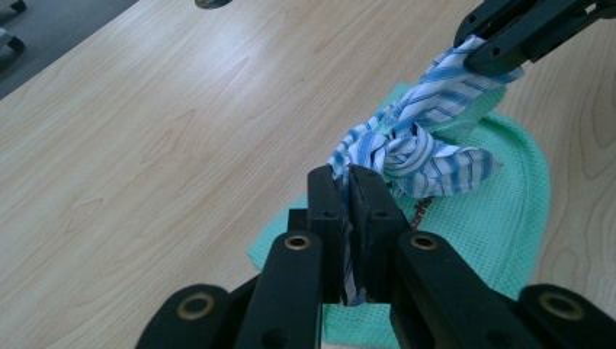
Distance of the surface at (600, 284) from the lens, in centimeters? Estimated at 16.7cm.
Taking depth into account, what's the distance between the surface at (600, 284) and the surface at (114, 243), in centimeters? I get 29.3cm.
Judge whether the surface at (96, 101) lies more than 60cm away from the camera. Nope.
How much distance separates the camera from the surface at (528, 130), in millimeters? Maybe 217mm.
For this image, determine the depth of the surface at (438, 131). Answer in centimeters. About 14.9cm from the camera.
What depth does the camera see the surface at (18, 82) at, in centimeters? About 118.5cm from the camera.
